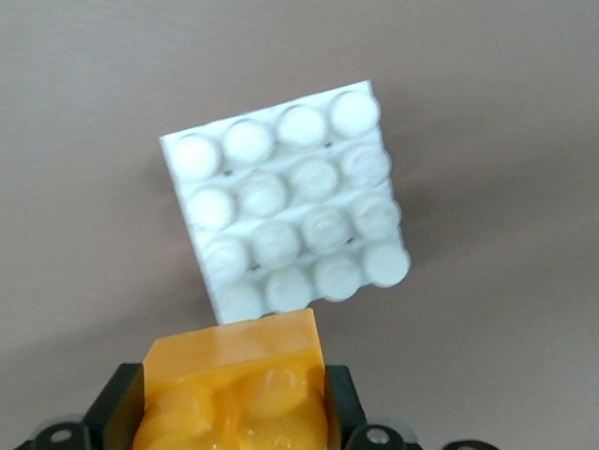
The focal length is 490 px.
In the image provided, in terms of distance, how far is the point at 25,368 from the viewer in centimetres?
30.7

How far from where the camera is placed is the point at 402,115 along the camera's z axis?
30.9 centimetres

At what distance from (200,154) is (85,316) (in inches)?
5.16

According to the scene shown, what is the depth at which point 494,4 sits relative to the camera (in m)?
0.30

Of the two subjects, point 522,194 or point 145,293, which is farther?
point 522,194

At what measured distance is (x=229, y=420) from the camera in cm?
14.7

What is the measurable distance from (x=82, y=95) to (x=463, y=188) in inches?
9.65

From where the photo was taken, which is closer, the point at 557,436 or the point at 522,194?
the point at 522,194

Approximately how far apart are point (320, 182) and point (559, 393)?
0.26 meters

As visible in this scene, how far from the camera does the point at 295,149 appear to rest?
28.8cm

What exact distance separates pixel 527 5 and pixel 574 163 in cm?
11.0

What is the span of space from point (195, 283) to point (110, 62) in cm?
14.4

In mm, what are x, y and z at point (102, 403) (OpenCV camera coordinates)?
(-53, 48, 129)

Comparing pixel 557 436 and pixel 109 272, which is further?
pixel 557 436

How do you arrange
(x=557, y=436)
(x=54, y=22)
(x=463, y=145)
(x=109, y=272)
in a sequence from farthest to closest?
(x=557, y=436)
(x=463, y=145)
(x=109, y=272)
(x=54, y=22)

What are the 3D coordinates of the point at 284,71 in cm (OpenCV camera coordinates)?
(-0.9, -9.2, 28.8)

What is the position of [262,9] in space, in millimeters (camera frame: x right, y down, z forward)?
(-22, -125, 276)

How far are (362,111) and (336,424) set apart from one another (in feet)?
0.64

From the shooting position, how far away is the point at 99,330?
310mm

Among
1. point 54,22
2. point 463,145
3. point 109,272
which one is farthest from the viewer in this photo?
point 463,145

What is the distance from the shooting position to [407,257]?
33.6 centimetres

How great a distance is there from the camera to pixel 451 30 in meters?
0.30

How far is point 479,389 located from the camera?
377 millimetres
